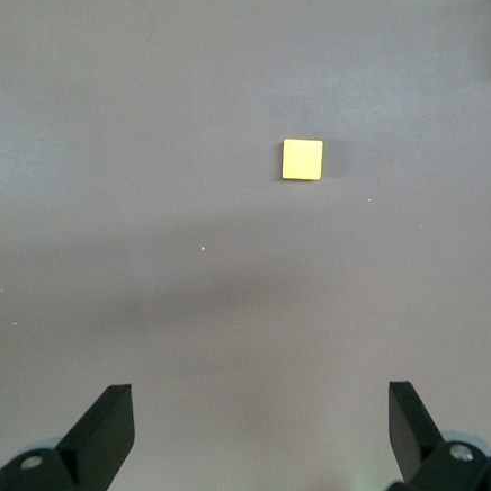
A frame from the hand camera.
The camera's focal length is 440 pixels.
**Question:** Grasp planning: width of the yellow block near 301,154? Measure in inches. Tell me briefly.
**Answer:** The width across the yellow block near 301,154 works out to 2.0 inches.

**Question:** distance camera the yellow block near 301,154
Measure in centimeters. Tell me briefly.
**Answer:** The yellow block near 301,154 has a depth from the camera of 57.0 centimeters.

